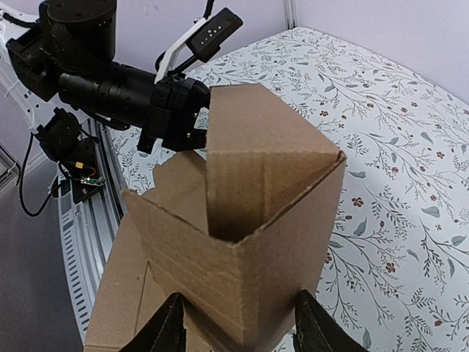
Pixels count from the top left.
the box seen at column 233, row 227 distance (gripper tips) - 0.035 metres
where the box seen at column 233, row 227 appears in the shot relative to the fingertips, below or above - Above
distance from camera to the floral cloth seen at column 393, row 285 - 0.244 metres
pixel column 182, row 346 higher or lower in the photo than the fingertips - Lower
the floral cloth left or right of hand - Right
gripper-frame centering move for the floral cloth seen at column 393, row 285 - Right 0.193 metres, down 0.139 metres
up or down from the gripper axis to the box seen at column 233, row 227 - Up
